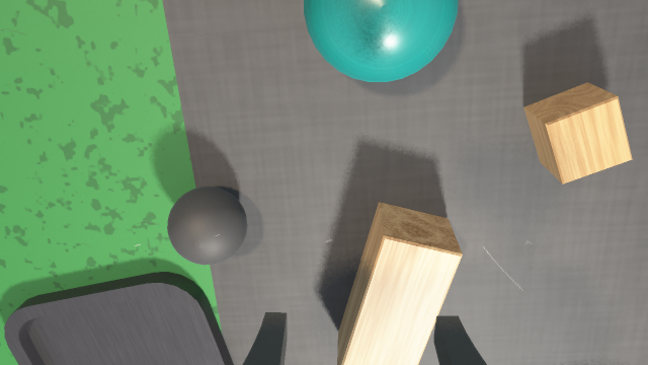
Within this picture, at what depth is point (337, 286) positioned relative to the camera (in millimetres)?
270

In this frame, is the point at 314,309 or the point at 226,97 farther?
the point at 314,309

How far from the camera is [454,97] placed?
9.02 inches

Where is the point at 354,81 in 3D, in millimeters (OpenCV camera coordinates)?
(14, -45, 228)

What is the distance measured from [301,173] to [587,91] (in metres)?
0.13

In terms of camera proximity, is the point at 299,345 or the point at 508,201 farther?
the point at 299,345

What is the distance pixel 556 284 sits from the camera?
10.38 inches

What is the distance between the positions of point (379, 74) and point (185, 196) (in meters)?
0.11

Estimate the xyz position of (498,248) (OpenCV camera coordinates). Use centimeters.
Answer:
(8.9, 3.4, 25.7)

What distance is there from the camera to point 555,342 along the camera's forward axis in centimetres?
27.7

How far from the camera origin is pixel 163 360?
0.29m

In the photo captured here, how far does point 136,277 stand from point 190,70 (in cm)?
11.7

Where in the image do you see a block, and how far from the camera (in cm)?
[398,288], 22.6 cm

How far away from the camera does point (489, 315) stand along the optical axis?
0.27 m

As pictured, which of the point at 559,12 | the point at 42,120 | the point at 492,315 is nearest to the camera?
the point at 559,12

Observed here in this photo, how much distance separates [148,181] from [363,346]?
0.13 m

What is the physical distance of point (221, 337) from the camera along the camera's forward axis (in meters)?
0.28

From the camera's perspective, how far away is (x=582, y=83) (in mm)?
224

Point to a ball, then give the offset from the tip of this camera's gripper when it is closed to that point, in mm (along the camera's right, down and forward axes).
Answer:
(380, 34), offset (8, -88, 26)
